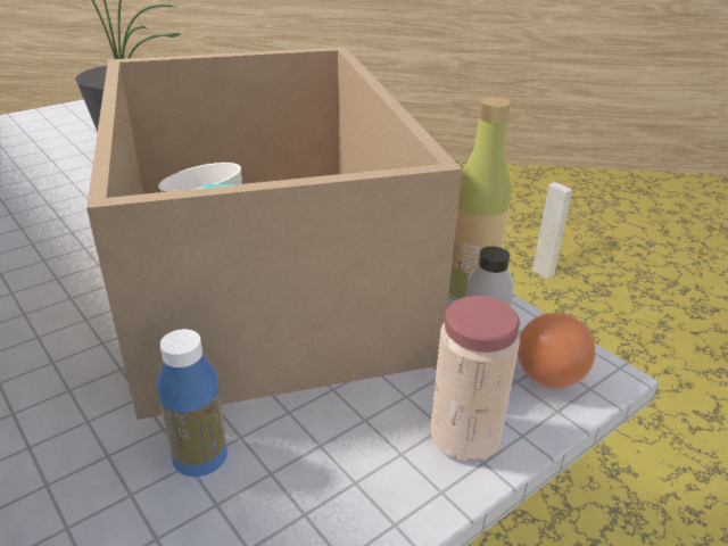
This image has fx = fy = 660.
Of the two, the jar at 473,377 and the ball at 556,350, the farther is the ball.
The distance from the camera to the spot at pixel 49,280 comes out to 793 mm.
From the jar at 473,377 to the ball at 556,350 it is 133 mm.
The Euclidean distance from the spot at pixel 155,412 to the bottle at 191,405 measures 118 mm.
